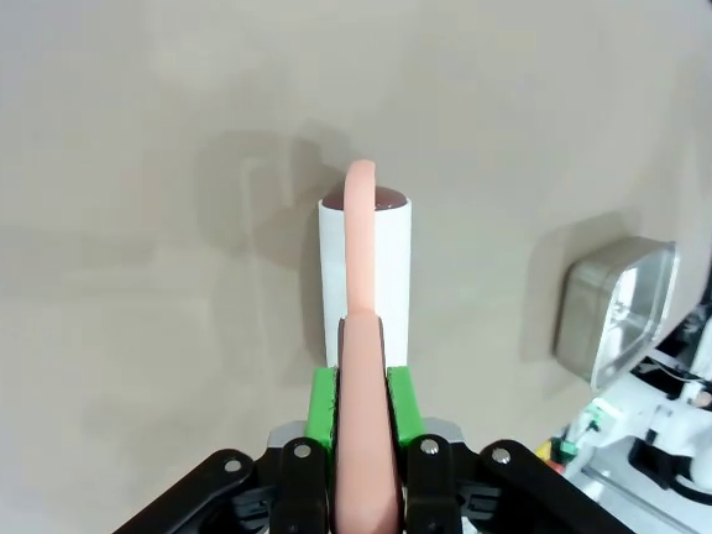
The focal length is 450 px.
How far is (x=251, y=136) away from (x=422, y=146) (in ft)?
0.334

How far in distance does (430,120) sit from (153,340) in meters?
0.191

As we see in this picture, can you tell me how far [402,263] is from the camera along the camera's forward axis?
0.202 meters

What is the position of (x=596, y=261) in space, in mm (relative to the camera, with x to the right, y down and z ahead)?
(218, -6, 367)

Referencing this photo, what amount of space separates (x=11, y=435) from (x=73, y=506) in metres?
0.059

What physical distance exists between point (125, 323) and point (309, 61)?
15.1 centimetres

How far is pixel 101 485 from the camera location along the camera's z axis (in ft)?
0.658

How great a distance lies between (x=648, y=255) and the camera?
14.43 inches

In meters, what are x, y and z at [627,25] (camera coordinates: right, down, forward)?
(0.269, -0.242, 0.344)

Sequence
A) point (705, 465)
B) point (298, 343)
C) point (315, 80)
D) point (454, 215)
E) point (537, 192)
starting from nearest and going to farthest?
point (315, 80), point (298, 343), point (454, 215), point (537, 192), point (705, 465)

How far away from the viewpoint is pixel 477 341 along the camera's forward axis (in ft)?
1.090

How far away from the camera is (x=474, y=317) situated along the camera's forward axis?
32.0 centimetres

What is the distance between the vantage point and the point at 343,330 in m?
0.159

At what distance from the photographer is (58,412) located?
17.9 cm

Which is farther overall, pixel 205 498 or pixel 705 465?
pixel 705 465

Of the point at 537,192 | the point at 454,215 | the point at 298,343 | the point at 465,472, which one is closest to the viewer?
the point at 465,472

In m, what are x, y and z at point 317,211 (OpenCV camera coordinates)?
(-0.020, -0.028, 0.226)

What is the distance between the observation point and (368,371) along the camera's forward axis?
136 millimetres

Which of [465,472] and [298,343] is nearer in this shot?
[465,472]

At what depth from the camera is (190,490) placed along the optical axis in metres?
0.088

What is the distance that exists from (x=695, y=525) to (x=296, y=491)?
1287 mm

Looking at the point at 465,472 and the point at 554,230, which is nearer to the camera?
the point at 465,472

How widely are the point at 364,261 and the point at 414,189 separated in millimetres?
102
